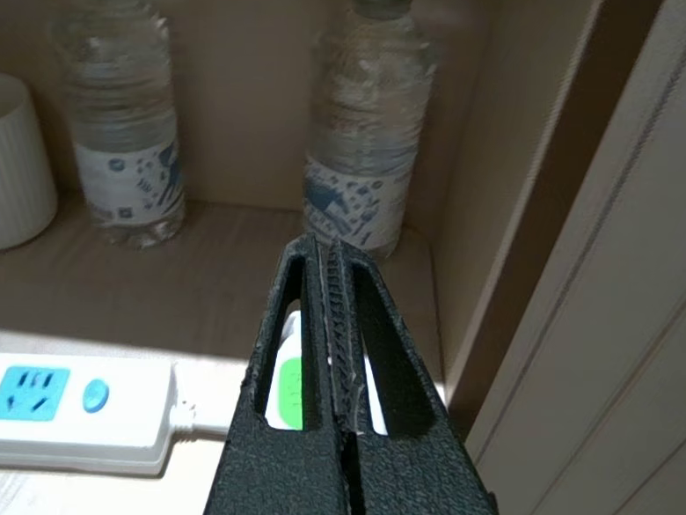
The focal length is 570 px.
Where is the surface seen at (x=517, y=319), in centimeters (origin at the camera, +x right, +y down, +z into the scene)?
(7.6, 2.7, 26.2)

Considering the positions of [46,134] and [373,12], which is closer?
[373,12]

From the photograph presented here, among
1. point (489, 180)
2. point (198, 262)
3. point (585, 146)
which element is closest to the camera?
point (585, 146)

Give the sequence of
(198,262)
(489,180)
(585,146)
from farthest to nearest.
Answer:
(198,262) > (489,180) > (585,146)

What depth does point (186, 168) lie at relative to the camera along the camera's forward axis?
0.408m

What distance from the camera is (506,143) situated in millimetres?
259

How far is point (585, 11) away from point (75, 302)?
305mm

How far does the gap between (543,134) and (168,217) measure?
10.02 inches

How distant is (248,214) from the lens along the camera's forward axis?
42.3 centimetres

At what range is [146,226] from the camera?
37.2cm

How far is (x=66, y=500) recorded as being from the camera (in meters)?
0.247

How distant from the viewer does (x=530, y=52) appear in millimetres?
241

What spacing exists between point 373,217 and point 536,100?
14.8 cm

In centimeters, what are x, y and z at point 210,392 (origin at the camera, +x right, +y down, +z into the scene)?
(-7.2, 7.3, 30.1)

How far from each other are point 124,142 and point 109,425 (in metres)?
0.167

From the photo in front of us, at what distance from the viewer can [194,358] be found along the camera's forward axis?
31.8 centimetres

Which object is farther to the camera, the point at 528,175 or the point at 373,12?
the point at 373,12

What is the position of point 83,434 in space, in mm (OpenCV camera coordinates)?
(-119, 81, 248)

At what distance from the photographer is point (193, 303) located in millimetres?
351

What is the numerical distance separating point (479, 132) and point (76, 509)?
27.3 centimetres

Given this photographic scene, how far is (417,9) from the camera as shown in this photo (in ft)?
1.050
